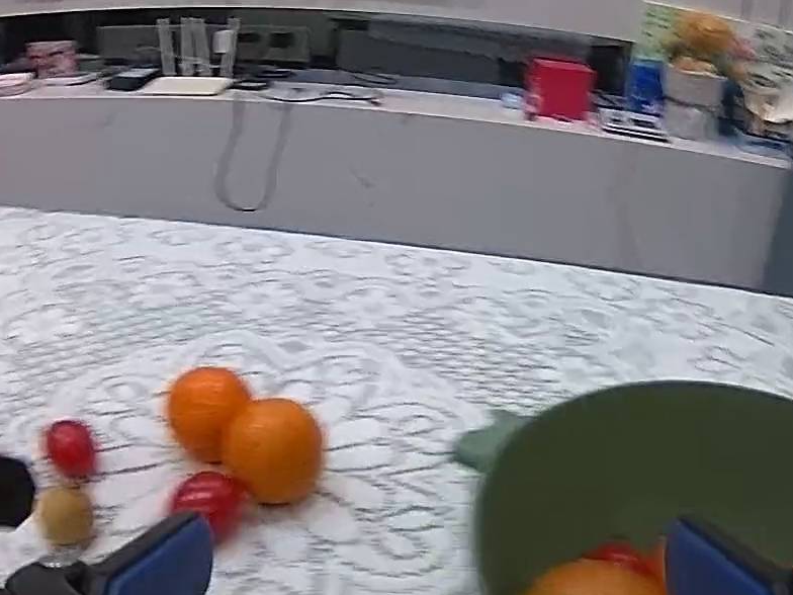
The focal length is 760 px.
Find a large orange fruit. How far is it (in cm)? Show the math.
Pixel: (275, 442)
Endpoints: (273, 399), (273, 503)
Size in pixels = 503 − 399 = 104 px
Physical size ≈ 4.6 cm
Distance from the camera = focal length × physical size / size in pixels = 760 × 4.6 / 104 = 33.6 cm
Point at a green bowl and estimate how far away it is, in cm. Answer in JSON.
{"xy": [612, 464], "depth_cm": 29.9}
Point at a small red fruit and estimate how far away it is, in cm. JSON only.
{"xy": [67, 442], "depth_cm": 32.9}
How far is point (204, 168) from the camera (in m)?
1.67
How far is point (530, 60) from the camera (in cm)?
178.1
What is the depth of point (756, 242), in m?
1.63
